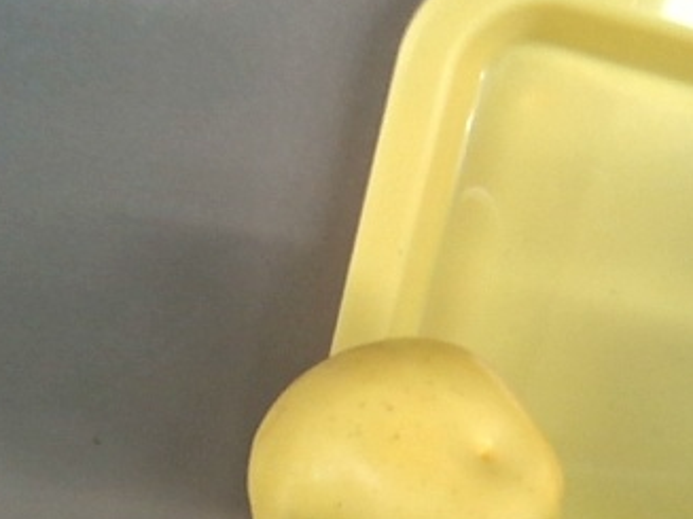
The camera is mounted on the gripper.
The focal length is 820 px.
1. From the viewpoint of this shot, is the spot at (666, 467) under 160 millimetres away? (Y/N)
N
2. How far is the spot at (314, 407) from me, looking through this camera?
135 millimetres
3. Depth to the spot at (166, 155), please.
253 millimetres
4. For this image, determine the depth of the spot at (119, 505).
288 millimetres
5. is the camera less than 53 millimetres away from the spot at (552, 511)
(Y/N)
N
